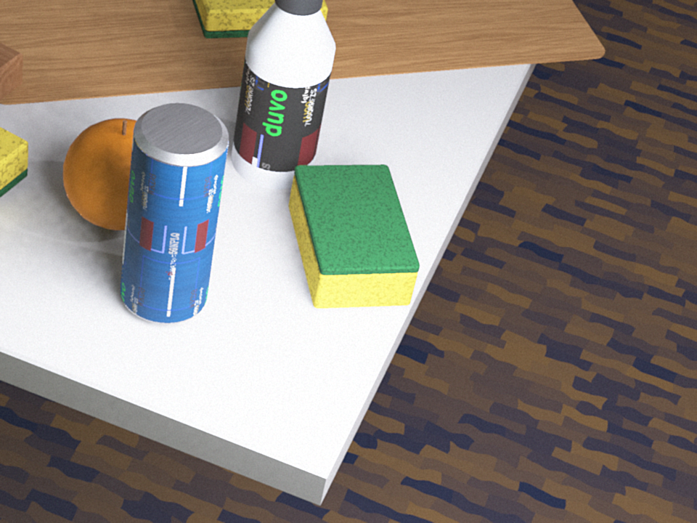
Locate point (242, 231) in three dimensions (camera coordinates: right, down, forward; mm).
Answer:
(-68, -19, 1052)

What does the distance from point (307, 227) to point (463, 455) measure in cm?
85.3

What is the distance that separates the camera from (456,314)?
1986mm

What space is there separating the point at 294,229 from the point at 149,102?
15.6 centimetres

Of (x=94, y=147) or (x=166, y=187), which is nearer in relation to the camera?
(x=166, y=187)

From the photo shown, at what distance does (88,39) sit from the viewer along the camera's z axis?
1.17 metres

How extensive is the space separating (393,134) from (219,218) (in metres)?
0.16

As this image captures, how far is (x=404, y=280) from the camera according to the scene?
100.6cm

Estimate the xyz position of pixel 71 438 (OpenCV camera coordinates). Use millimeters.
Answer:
(-298, 190, 1759)

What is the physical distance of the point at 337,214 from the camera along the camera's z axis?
3.359ft

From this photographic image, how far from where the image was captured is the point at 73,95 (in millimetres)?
1122

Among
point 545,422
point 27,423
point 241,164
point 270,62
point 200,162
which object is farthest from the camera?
point 545,422

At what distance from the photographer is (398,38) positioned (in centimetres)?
122.9

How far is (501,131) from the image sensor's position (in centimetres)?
120.0

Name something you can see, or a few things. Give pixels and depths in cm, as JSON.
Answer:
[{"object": "can", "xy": [172, 211], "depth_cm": 91.5}]

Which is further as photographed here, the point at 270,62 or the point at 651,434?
the point at 651,434

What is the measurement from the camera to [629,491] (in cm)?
182.7

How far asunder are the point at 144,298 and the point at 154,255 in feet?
0.12
